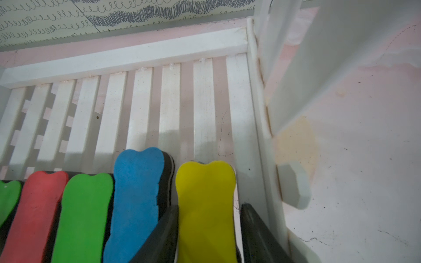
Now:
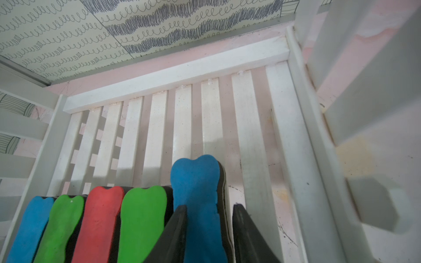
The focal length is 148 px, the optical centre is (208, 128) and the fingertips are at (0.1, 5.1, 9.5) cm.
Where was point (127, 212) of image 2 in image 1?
[70, 198]
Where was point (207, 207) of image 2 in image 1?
[148, 199]
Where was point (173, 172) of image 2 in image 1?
[117, 163]
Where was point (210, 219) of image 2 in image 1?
[149, 210]
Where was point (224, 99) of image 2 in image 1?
[184, 85]
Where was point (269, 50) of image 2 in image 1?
[229, 40]
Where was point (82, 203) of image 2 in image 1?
[18, 188]
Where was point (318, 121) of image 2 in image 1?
[261, 113]
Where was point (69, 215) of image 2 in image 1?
[3, 201]
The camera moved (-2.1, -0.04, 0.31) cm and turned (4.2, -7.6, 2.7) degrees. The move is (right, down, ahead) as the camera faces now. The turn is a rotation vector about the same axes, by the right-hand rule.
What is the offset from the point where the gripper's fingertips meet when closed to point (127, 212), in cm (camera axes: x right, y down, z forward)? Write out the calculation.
In image 1: (70, 198)
Lens distortion: small
With the camera's turn undone = (70, 198) rotated by (-4.2, 7.6, -2.7) degrees = (102, 209)
Shift in x = 102 - 127 = -25 px
Pixels from centre = 102 - 208 = -106 px
Depth = (focal length * move right - pixels from centre * move ahead) / shift = (148 * (-2.1) - (-106) * 0.31) / (-25) = (-310.8 - (-32.86)) / (-25) = -277.94 / (-25) = 11.1 cm
Right of the camera: about -6.1 cm
Down from the camera: about 5.9 cm
Offset = (right, down, depth) - fingertips = (-6.1, 5.9, 11.1) - (0.1, 5.1, 9.5) = (-6.2, 0.8, 1.6) cm
Is that point where the fingertips would close? no
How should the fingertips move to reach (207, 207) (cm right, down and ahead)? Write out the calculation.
In image 1: (148, 199)
Lens distortion: small
With the camera's turn undone = (148, 199) rotated by (-4.2, 7.6, -2.7) degrees = (172, 212)
Shift in x = 172 - 207 = -35 px
Pixels from centre = 172 - 208 = -36 px
Depth = (focal length * move right - pixels from centre * move ahead) / shift = (148 * (-2.1) - (-36) * 0.31) / (-35) = (-310.8 - (-11.16)) / (-35) = -299.64 / (-35) = 8.6 cm
Right of the camera: about 0.0 cm
Down from the camera: about 4.3 cm
Offset = (right, down, depth) - fingertips = (0.0, 4.3, 8.6) - (0.1, 5.1, 9.5) = (-0.1, -0.8, -0.9) cm
Is that point where the fingertips would close? maybe
